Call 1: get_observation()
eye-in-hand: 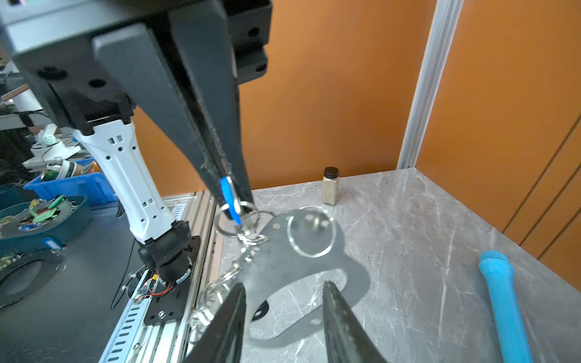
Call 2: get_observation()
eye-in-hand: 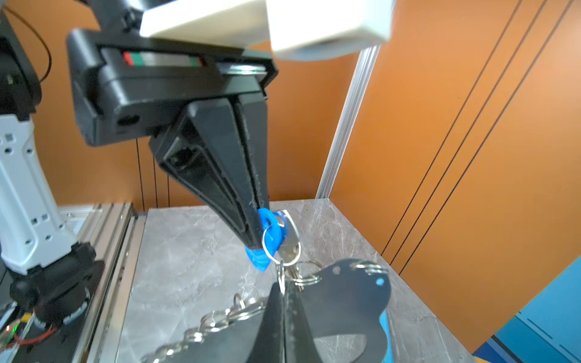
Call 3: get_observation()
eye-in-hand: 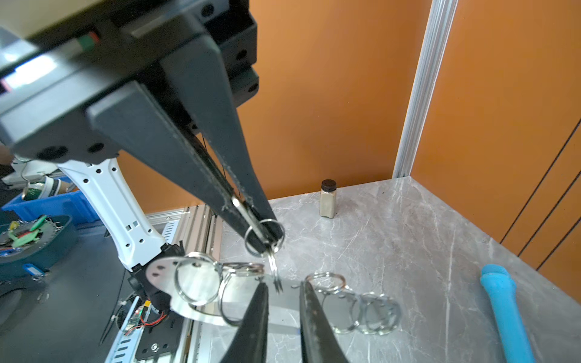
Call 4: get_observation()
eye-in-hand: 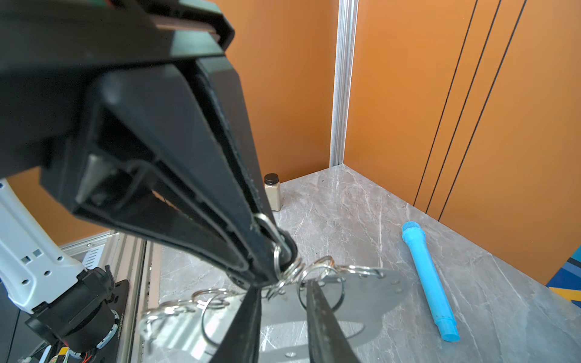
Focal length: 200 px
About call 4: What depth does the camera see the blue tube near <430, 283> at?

Looks like 38.9cm.

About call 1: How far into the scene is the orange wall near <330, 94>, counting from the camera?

63.7cm from the camera.

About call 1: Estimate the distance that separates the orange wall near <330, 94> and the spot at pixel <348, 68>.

approx 8.2cm

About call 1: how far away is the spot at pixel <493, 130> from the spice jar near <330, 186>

It comes to 41.5cm.

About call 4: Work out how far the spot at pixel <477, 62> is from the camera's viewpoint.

Depth: 41.6cm.

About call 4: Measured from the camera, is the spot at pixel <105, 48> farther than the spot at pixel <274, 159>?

no

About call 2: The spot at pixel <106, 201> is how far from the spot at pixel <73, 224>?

Estimated: 9.7cm.

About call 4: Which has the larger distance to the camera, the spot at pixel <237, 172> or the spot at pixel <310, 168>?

Probably the spot at pixel <310, 168>.

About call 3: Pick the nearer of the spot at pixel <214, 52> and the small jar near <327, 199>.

The spot at pixel <214, 52> is closer.

